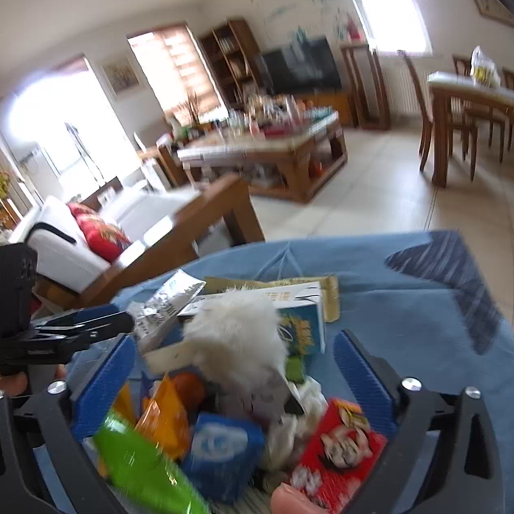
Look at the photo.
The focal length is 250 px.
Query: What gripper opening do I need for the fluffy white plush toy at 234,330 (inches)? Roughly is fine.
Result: 2 in, roughly.
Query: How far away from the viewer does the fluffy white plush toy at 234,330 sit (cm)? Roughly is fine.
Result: It's 14 cm away.
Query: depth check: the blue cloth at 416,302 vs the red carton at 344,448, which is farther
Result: The blue cloth is further.
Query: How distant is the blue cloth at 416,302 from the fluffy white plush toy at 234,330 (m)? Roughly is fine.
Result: I'd say 0.17 m.
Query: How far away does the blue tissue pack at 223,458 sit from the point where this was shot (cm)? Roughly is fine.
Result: The camera is 13 cm from the blue tissue pack at 223,458.
